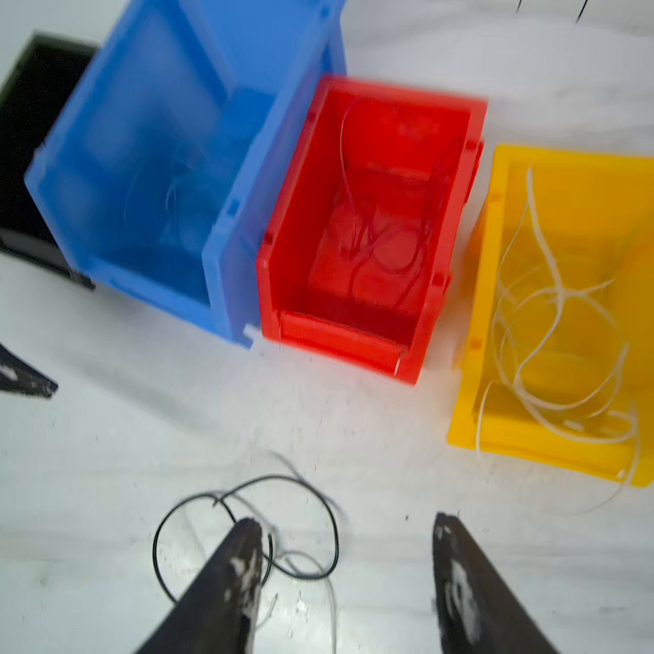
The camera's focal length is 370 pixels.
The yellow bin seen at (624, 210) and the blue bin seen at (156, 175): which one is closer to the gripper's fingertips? yellow bin
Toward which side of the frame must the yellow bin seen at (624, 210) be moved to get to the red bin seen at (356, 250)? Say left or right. left
